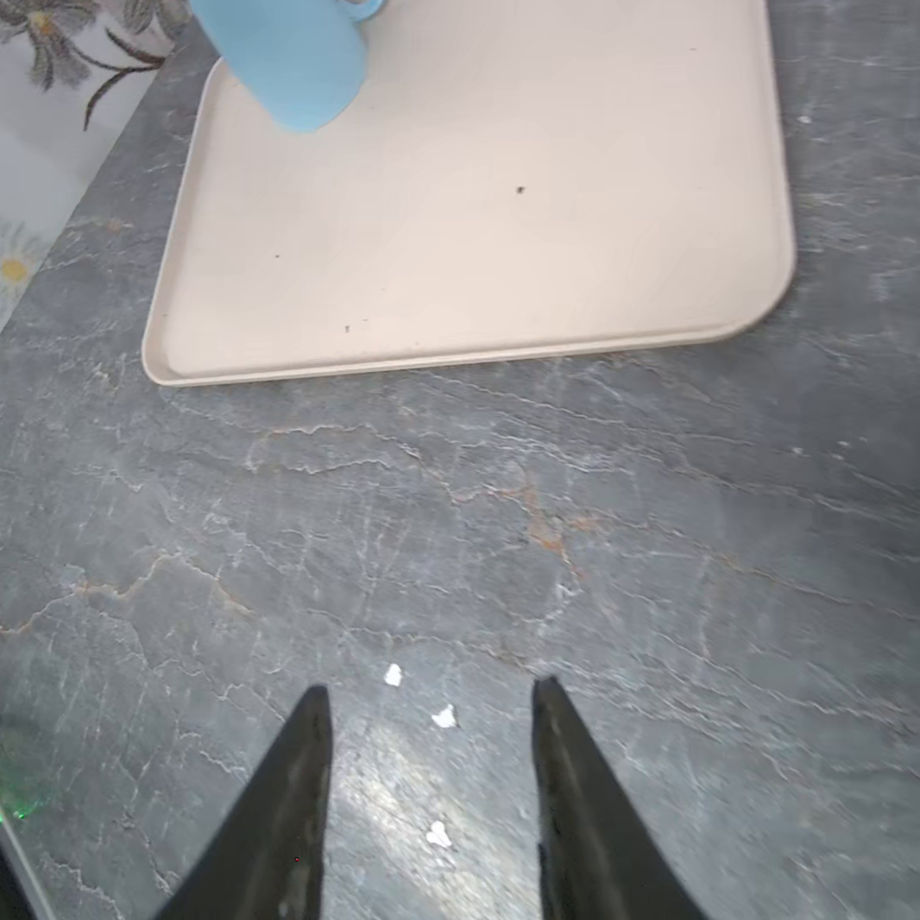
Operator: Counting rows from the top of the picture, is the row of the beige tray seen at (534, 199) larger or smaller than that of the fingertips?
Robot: smaller
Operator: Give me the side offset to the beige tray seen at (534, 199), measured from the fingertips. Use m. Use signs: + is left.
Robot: -0.060
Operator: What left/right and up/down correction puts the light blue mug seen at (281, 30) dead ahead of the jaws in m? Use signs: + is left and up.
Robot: (0.085, 0.108)
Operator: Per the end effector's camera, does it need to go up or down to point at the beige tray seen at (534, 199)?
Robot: up
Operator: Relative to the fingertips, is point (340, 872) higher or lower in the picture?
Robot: lower
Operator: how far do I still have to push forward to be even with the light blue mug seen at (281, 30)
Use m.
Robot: 0.345
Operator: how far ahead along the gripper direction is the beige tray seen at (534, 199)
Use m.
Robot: 0.260
